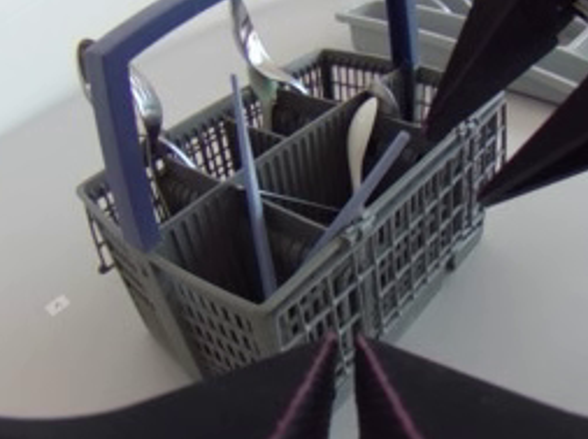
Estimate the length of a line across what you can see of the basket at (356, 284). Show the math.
Actual size ~ 17.9 cm
Edges: (219, 101), (417, 313)
Apparent size = sqrt((417 - 219)**2 + (313 - 101)**2) = 290 px
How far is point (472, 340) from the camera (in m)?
0.311
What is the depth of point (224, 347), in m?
0.226
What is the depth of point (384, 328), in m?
0.270
